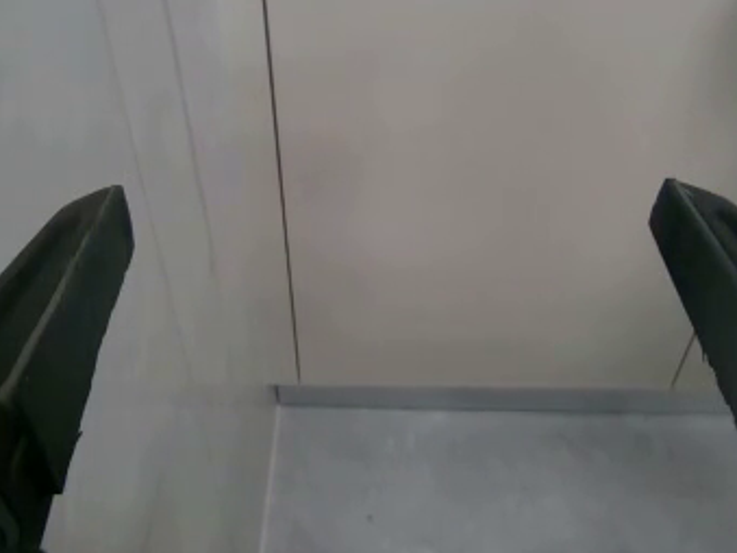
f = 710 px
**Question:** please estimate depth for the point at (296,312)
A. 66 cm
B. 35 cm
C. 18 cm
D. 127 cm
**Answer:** A

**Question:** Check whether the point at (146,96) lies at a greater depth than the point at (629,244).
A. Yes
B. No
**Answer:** B

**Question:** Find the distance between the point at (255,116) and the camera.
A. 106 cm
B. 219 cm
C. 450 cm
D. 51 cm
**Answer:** D

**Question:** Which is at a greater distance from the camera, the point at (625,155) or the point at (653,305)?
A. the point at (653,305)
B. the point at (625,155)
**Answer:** A

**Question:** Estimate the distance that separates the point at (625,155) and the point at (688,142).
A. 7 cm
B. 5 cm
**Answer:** B

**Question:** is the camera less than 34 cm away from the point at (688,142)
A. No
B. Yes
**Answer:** A

